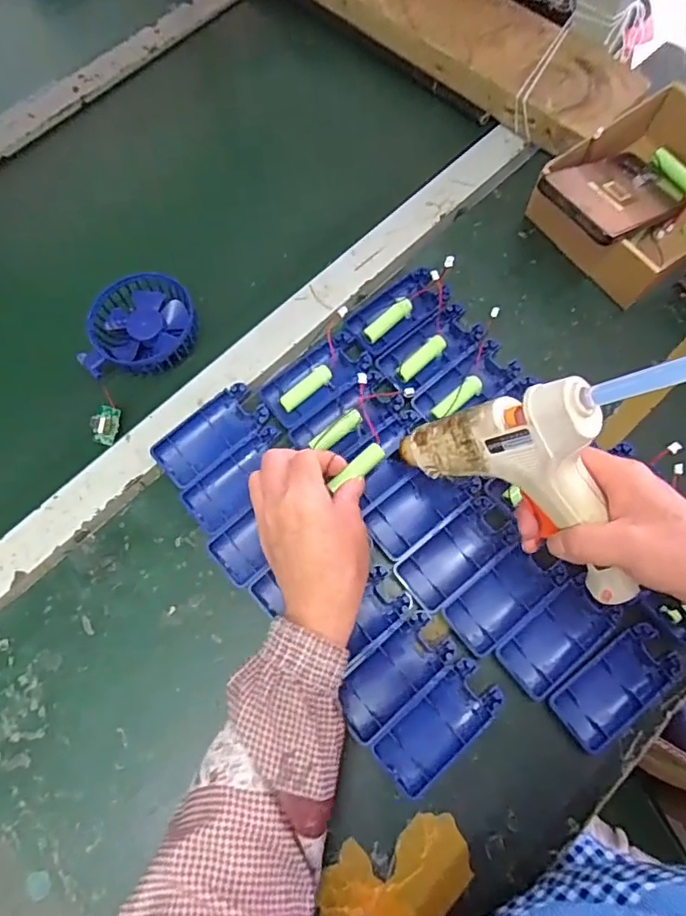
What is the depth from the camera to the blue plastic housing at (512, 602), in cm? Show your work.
Edges: (471, 652), (563, 566)
Actual span across the line of sight ≈ 9.4 cm
Span in the image = √((563 − 471)² + (652 − 566)²) = 126 px
Focal length ≈ 550 px
Depth = focal length × actual span / span in the image = 550 × 9.4 / 126 = 41.0 cm
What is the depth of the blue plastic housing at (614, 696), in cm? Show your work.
Edges: (567, 732), (666, 645)
Actual span across the line of sight ≈ 9.4 cm
Span in the image = √((666 − 567)² + (732 − 645)²) = 132 px
Depth = focal length × actual span / span in the image = 550 × 9.4 / 132 = 39.2 cm
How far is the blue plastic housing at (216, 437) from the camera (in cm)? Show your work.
Edges: (157, 464), (248, 389)
Actual span across the line of sight ≈ 9.6 cm
Span in the image = √((248 − 157)² + (464 − 389)²) = 118 px
Depth = focal length × actual span / span in the image = 550 × 9.6 / 118 = 44.7 cm
